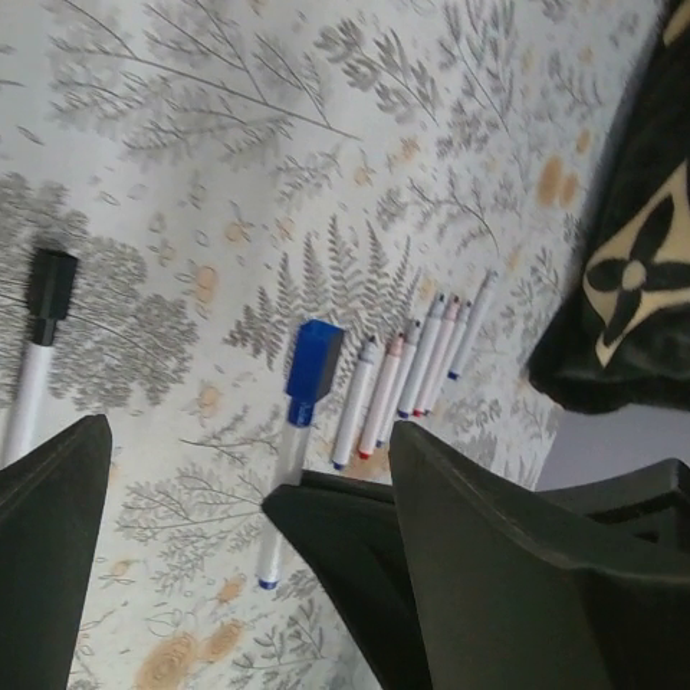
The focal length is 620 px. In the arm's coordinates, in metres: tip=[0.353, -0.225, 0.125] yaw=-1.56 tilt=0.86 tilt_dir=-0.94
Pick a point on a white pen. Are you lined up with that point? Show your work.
White pen: pixel (387, 374)
Where the gripper would land, going straight down: (51, 315)
Error right in the image ≈ 0.218 m
Error up in the image ≈ -0.097 m
Image right, in the arm's axes = (cos(yaw), sin(yaw)) = (cos(-1.56), sin(-1.56)) = (0.011, -1.000)
Image up, in the arm's axes = (-sin(yaw), cos(yaw)) = (1.000, 0.011)
Move = error right × image right + error up × image up = 0.218 × (0.011, -1.000) + (-0.097) × (1.000, 0.011) = (-0.095, -0.219) m
New position = tip + move = (0.353, -0.225) + (-0.095, -0.219) = (0.258, -0.444) m
Distance to move = √((-0.095)² + (-0.219)²) = 0.239 m
Lined up (within 0.02 m)? 0.239 ≥ 0.02, so no
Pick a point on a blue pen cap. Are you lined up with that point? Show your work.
Blue pen cap: pixel (319, 337)
Where the gripper would land, going straight down: (51, 315)
Error right in the image ≈ 0.043 m
Error up in the image ≈ 0.007 m, ignoring height (the point only appears below the landing spot because of the viewpoint)
Image right, in the arm's axes = (cos(yaw), sin(yaw)) = (cos(-1.56), sin(-1.56)) = (0.011, -1.000)
Image up, in the arm's axes = (-sin(yaw), cos(yaw)) = (1.000, 0.011)
Move = error right × image right + error up × image up = 0.043 × (0.011, -1.000) + 0.007 × (1.000, 0.011) = (0.007, -0.043) m
New position = tip + move = (0.353, -0.225) + (0.007, -0.043) = (0.360, -0.268) m
Distance to move = √(0.007² + (-0.043)²) = 0.044 m
Lined up (within 0.02 m)? 0.044 ≥ 0.02, so no
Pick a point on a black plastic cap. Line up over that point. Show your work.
Black plastic cap: pixel (53, 265)
Where the gripper would land, going straight down: (51, 315)
Error right in the image ≈ 0.004 m
Error up in the image ≈ 0.017 m
Image right, in the arm's axes = (cos(yaw), sin(yaw)) = (cos(-1.56), sin(-1.56)) = (0.011, -1.000)
Image up, in the arm's axes = (-sin(yaw), cos(yaw)) = (1.000, 0.011)
Move = error right × image right + error up × image up = 0.004 × (0.011, -1.000) + 0.017 × (1.000, 0.011) = (0.017, -0.004) m
New position = tip + move = (0.353, -0.225) + (0.017, -0.004) = (0.370, -0.229) m
Distance to move = √(0.017² + (-0.004)²) = 0.017 m
Lined up before the move (within 0.02 m)? 0.017 < 0.02, so yes
